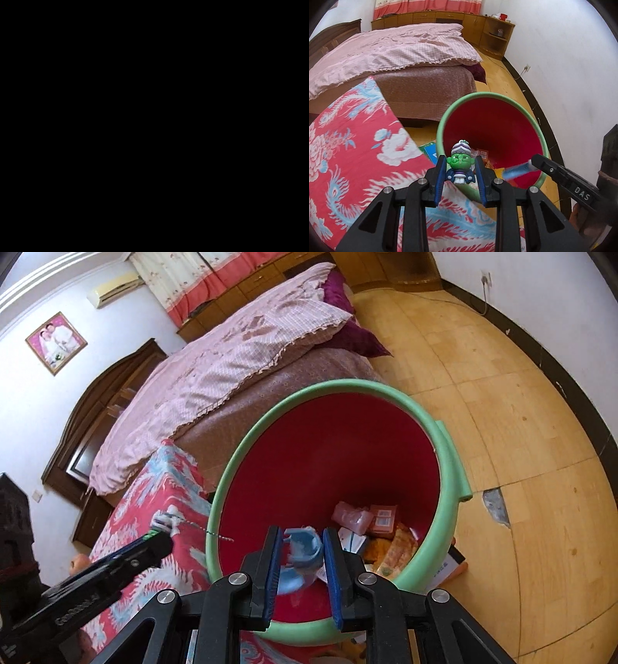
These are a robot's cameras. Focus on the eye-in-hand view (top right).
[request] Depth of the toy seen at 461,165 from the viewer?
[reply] 11.0 cm
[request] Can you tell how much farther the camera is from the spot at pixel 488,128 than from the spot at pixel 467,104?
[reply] 8.2 cm
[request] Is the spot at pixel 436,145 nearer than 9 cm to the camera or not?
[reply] no
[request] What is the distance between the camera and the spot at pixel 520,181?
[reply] 22.3 cm
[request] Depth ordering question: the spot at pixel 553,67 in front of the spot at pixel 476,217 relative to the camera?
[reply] no
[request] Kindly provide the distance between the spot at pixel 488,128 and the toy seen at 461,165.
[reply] 25.7 cm
